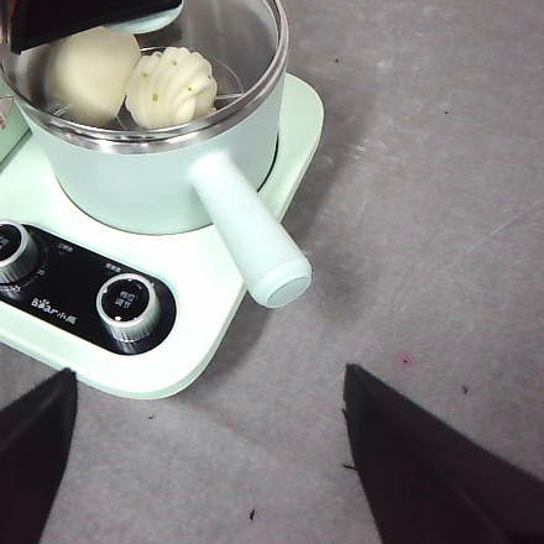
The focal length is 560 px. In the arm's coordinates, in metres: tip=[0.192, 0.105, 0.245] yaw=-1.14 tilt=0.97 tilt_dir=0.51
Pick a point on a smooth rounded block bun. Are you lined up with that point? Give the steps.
Smooth rounded block bun: pixel (90, 71)
Where the gripper would land if lowered straight down: (251, 533)
Offset right in the picture ≈ -0.081 m
Offset up in the picture ≈ 0.224 m
Picture right, in the arm's axes = (cos(yaw), sin(yaw)) = (cos(-1.14), sin(-1.14)) = (0.418, -0.909)
Picture up, in the arm's axes = (-sin(yaw), cos(yaw)) = (0.909, 0.418)
Move = offset right × picture right + offset up × picture up = -0.081 × (0.418, -0.909) + 0.224 × (0.909, 0.418) = (0.170, 0.167) m
Target = tip + move = (0.192, 0.105) + (0.170, 0.167) = (0.362, 0.272) m
Length of the move = √(0.170² + 0.167²) = 0.238 m
Lined up (within 0.02 m)? 0.238 ≥ 0.02, so no
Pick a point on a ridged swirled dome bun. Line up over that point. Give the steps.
Ridged swirled dome bun: pixel (171, 87)
Where the gripper would land if lowered straight down: (251, 533)
Offset right in the picture ≈ -0.034 m
Offset up in the picture ≈ 0.214 m
Picture right, in the arm's axes = (cos(yaw), sin(yaw)) = (cos(-1.14), sin(-1.14)) = (0.418, -0.909)
Picture up, in the arm's axes = (-sin(yaw), cos(yaw)) = (0.909, 0.418)
Move = offset right × picture right + offset up × picture up = -0.034 × (0.418, -0.909) + 0.214 × (0.909, 0.418) = (0.180, 0.120) m
Target = tip + move = (0.192, 0.105) + (0.180, 0.120) = (0.372, 0.225) m
Length of the move = √(0.180² + 0.120²) = 0.216 m
Lined up already (within 0.02 m)? 0.216 ≥ 0.02, so no
